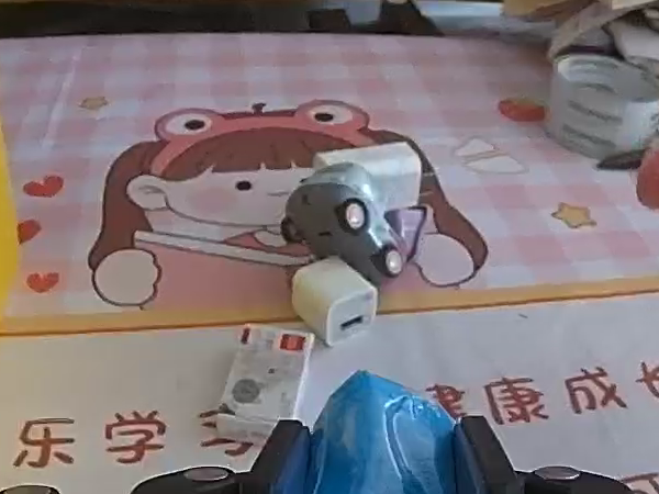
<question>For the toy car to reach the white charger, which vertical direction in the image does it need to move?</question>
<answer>down</answer>
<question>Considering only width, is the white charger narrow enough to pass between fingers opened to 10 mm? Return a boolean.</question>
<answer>false</answer>
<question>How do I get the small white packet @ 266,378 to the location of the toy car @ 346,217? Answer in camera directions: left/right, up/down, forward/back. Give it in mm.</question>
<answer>30 mm right, then 65 mm up, then 34 mm forward</answer>
